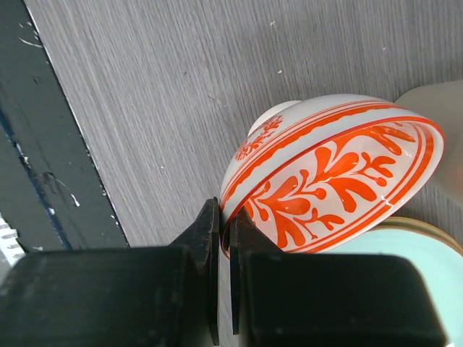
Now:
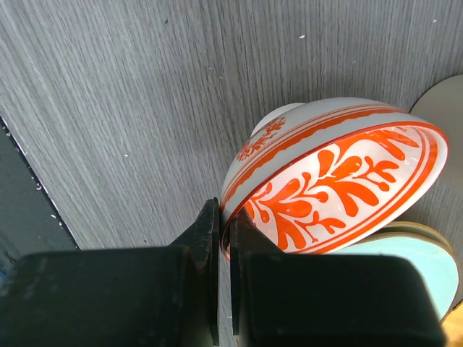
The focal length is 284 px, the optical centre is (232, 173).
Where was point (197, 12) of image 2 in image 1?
[205, 64]
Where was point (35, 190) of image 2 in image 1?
[102, 195]
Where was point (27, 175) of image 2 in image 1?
[97, 182]
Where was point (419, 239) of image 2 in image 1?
[416, 233]
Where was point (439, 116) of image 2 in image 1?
hidden
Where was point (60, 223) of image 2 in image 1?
[117, 223]
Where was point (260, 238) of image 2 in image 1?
on the gripper
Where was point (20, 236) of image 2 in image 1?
[90, 232]
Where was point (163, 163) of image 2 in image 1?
[188, 172]
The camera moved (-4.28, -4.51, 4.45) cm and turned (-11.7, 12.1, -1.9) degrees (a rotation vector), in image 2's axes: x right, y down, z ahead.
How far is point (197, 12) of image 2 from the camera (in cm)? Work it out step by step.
In image 1: (205, 64)
Lens distortion: small
With the camera's turn undone = (205, 64) rotated by (11.7, -12.1, 1.9) degrees = (141, -19)
Parallax in x = 141 - 197 = -56 px
Pixels from centre = 141 - 232 = -91 px
Depth = (focal length × move right - pixels from centre × move ahead) / parallax = (284 × (-4.28) - (-91) × 4.45) / (-56) = (-1215.52 - (-404.95)) / (-56) = -810.57 / (-56) = 14.5 cm
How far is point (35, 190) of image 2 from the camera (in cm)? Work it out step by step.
In image 1: (102, 195)
Lens distortion: small
With the camera's turn undone = (102, 195) rotated by (11.7, -12.1, 1.9) degrees = (19, 130)
Parallax in y = 130 - 190 = -60 px
Pixels from centre = 130 - 173 = -43 px
Depth = (focal length × move down - pixels from centre × move ahead) / parallax = (284 × (-4.51) - (-43) × 4.45) / (-60) = (-1280.84 - (-191.35)) / (-60) = -1089.49 / (-60) = 18.2 cm
